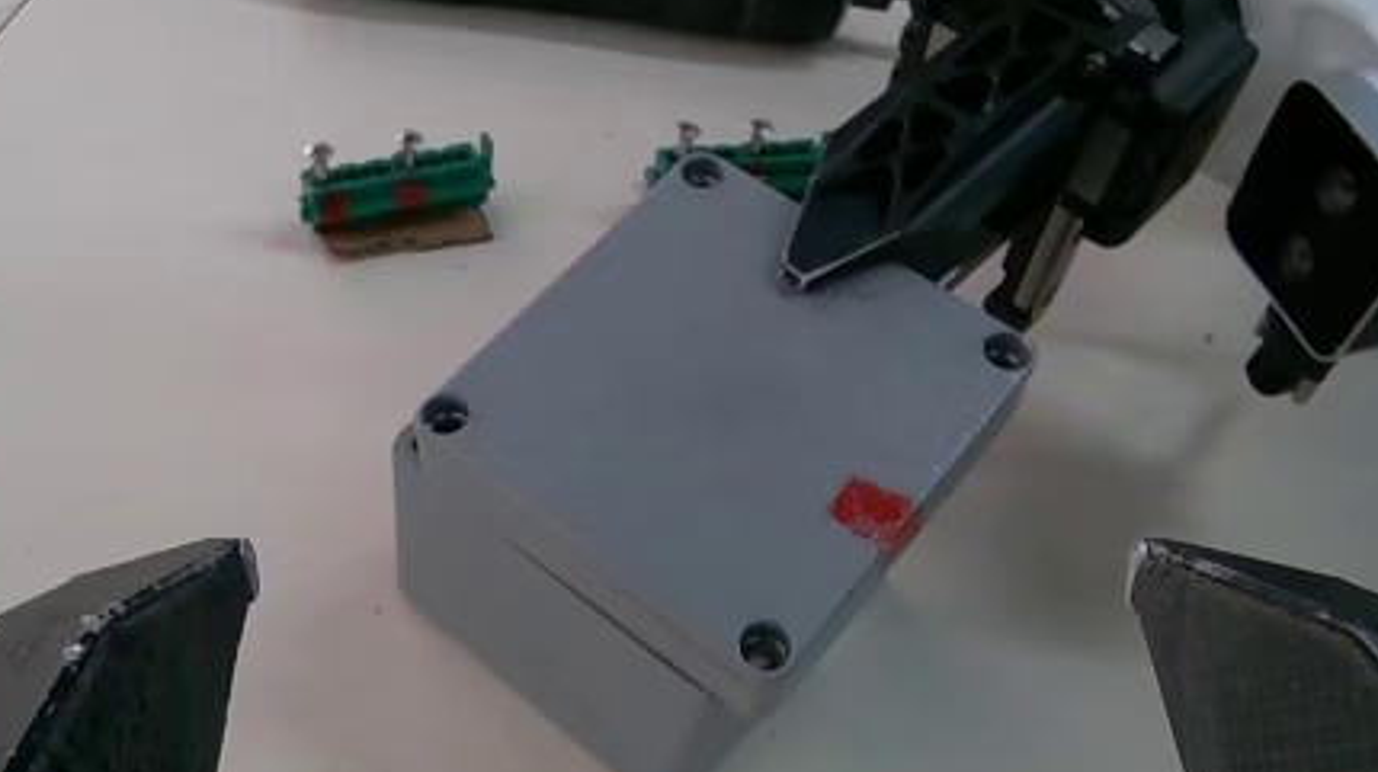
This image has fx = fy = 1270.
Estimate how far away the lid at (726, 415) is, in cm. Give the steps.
True size ≈ 7.1 cm
Endpoints: (553, 286), (902, 547)
Apparent size = sqrt((902 - 553)^2 + (547 - 286)^2) = 436 px
Distance = focal length * true size / apparent size = 1270 * 7.1 / 436 = 20.7 cm
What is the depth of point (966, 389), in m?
0.203
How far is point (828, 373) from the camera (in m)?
0.204
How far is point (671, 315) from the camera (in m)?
0.209
